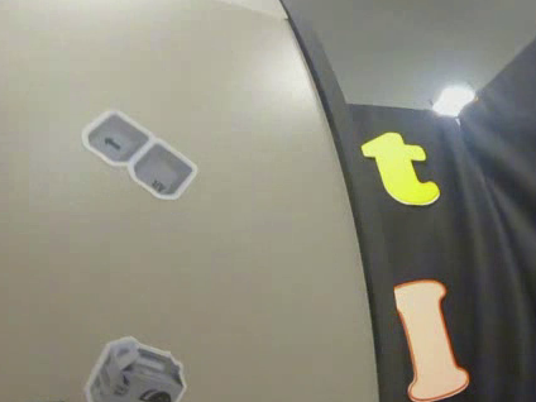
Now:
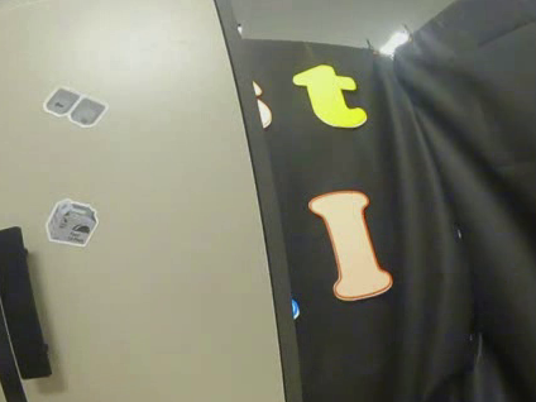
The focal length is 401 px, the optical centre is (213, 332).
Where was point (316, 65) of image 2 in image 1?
[383, 132]
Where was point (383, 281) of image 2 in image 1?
[459, 380]
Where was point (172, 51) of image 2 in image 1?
[264, 118]
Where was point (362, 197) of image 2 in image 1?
[438, 286]
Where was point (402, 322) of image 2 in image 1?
out of view
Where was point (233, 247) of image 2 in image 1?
[343, 396]
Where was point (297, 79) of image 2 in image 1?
[366, 149]
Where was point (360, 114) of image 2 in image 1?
[432, 189]
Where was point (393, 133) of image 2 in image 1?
[466, 210]
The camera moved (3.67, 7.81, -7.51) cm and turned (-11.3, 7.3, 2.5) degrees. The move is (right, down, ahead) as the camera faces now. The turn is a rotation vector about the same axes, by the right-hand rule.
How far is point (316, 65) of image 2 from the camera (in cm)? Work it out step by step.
Match in image 1: (383, 132)
Lens distortion: too large to triangulate
Estimated depth ≈ 99.0 cm
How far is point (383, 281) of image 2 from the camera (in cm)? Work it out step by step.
Match in image 1: (459, 380)
Lens distortion: too large to triangulate
Estimated depth ≈ 100.2 cm
